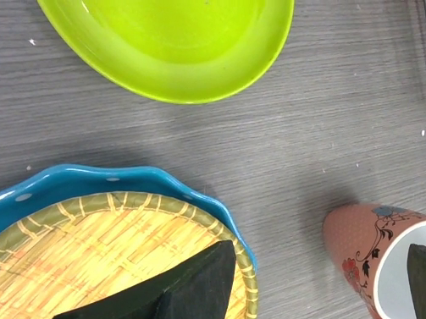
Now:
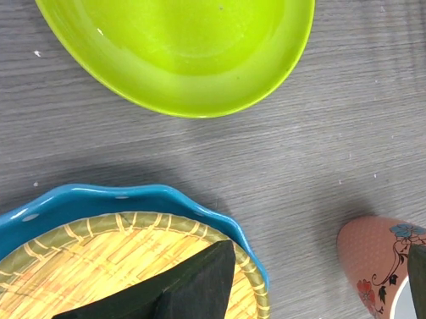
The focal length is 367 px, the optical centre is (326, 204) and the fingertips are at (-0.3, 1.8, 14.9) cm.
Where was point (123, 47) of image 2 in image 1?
[115, 36]
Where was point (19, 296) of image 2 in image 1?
[12, 275]
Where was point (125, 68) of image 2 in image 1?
[117, 55]
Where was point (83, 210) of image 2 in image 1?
[75, 190]
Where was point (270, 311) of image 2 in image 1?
[259, 297]
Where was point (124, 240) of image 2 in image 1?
[115, 221]
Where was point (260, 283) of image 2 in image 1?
[248, 265]
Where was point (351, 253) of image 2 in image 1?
[335, 237]
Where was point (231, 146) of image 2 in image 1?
[218, 134]
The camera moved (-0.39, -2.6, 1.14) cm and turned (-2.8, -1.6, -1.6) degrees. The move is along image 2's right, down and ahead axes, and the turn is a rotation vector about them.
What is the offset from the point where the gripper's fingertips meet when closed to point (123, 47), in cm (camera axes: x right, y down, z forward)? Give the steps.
Same point in image 1: (115, 36)
Lens distortion: small
Without the rotation = (115, 36) rotated by (2.8, 1.6, 1.6) degrees = (129, 11)
Disparity in y = 11 - 47 = -36 px
Pixels from centre = 11 - 204 = -193 px
Depth = (focal length · move down - pixels from centre · move ahead) / disparity = (367 · (-2.6) - (-193) · 1.14) / (-36) = (-954.2 - (-220.02)) / (-36) = -734.18 / (-36) = 20.4 cm
Right of the camera = (x - centre x) · depth / focal length = (123 - 326) · 20.4 / 367 = -11.3 cm
Down from the camera = (y - centre y) · depth / focal length = (47 - 204) · 20.4 / 367 = -8.7 cm
Offset = (right, down, depth) - fingertips = (-11.3, -8.7, 20.4) - (-0.3, 1.8, 14.9) = (-11.0, -10.5, 5.5) cm
Would the fingertips close on that exact spot? no
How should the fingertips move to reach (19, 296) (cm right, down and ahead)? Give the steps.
Same point in image 1: (12, 275)
Lens distortion: small
Without the rotation = (12, 275) rotated by (2.8, 1.6, 1.6) degrees = (30, 247)
Disparity in y = 247 - 296 = -49 px
Pixels from centre = 247 - 204 = 43 px
Depth = (focal length · move down - pixels from centre · move ahead) / disparity = (367 · (-2.6) - 43 · 1.14) / (-49) = (-954.2 - 49.02) / (-49) = -1003.22 / (-49) = 20.5 cm
Right of the camera ≈ -17.4 cm
Down from the camera ≈ 5.2 cm
Offset = (right, down, depth) - fingertips = (-17.4, 5.2, 20.5) - (-0.3, 1.8, 14.9) = (-17.1, 3.4, 5.6) cm
Would the fingertips close on that exact spot? no
